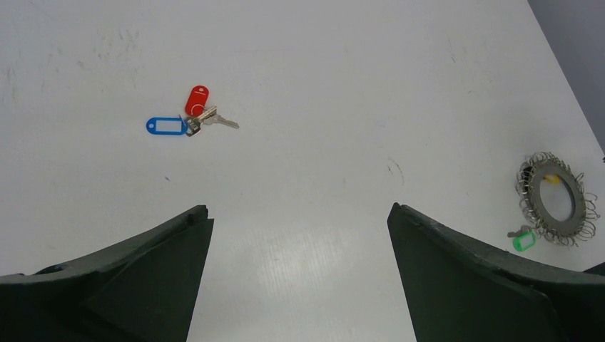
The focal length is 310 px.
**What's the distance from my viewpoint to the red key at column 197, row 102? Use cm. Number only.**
40.1

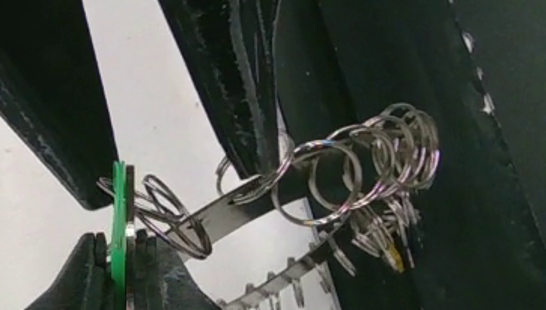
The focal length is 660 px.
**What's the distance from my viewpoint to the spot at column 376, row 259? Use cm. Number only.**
34.6

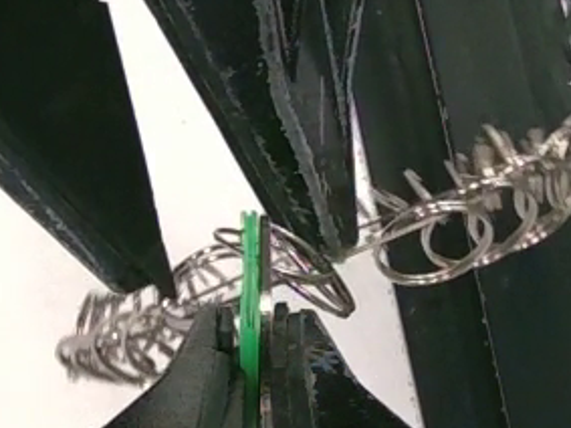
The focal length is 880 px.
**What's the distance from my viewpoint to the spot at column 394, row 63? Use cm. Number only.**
40.1

